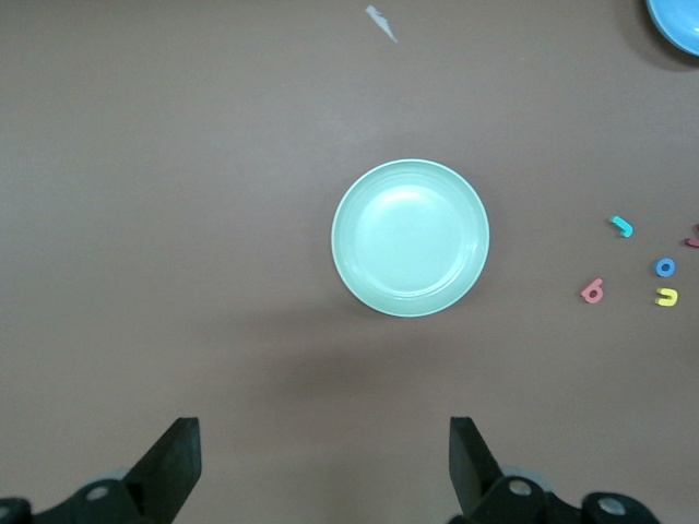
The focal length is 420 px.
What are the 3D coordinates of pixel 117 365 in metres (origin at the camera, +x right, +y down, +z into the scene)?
(-0.318, 0.133, 0.568)

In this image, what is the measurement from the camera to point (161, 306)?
558 millimetres

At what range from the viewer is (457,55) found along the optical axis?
52.2cm

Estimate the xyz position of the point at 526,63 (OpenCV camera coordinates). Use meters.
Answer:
(0.218, -0.254, 0.525)

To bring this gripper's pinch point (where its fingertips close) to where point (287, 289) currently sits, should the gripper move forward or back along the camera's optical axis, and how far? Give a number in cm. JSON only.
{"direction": "forward", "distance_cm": 39.4}

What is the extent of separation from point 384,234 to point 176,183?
0.274 m

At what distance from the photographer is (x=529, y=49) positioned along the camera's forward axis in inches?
20.56

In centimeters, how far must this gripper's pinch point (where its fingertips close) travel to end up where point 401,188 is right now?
41.0

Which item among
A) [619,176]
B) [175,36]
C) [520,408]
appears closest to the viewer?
[175,36]

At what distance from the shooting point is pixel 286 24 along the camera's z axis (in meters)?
0.514

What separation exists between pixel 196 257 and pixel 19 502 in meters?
0.474

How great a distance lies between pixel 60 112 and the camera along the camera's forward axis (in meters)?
0.523

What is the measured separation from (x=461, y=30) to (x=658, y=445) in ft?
2.065

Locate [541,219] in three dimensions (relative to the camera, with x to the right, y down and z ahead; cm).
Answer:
(24.6, -6.1, 55.2)

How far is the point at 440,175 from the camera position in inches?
20.51

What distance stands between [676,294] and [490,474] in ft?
1.953

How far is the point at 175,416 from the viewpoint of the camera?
1.900ft

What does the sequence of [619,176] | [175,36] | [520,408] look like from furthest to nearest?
[520,408] > [619,176] > [175,36]

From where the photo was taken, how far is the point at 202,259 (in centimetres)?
55.1

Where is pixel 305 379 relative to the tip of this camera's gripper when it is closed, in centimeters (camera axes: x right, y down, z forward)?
(-5.4, 9.1, 41.1)

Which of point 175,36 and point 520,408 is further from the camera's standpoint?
point 520,408

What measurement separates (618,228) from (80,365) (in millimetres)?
743

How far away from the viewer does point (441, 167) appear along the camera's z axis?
511 millimetres

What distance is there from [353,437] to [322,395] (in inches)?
2.93

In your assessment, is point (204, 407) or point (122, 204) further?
point (204, 407)

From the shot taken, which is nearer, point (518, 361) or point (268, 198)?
point (268, 198)

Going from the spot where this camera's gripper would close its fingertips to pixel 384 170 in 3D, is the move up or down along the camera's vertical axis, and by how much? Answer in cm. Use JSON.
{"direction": "up", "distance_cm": 18.0}
